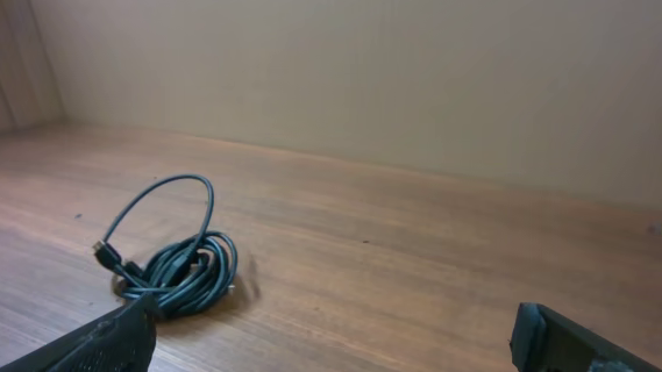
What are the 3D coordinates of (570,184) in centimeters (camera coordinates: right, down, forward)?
(35.7, -0.2, 54.8)

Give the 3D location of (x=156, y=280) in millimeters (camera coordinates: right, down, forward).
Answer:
(-169, 92, 370)

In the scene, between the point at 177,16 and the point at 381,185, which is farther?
the point at 177,16

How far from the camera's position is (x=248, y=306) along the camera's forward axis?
35.9 centimetres

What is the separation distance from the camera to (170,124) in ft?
2.726

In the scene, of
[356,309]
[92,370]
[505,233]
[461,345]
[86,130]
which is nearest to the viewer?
[92,370]

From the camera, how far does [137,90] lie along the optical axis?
82.9 cm

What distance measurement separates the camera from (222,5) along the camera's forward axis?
26.04 inches

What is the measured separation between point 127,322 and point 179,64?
2.516 ft

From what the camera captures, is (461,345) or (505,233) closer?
(461,345)

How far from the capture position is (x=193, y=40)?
71.7 centimetres

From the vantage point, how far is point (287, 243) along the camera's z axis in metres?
0.452

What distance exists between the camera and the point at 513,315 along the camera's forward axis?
0.342 m

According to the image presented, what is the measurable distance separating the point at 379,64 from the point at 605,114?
0.324 m

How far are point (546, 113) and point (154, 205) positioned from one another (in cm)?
57.1

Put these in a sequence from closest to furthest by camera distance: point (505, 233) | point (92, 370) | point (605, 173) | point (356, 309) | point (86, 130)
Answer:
point (92, 370)
point (356, 309)
point (505, 233)
point (605, 173)
point (86, 130)

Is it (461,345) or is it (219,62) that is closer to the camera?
(461,345)

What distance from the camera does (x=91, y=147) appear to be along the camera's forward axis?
2.463ft

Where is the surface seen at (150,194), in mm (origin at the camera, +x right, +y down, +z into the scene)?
(-269, 13, 568)

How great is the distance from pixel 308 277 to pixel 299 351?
0.094m

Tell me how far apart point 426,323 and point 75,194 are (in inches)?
21.07

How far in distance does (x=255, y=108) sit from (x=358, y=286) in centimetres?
45.6

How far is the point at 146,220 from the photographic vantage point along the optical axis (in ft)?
1.649
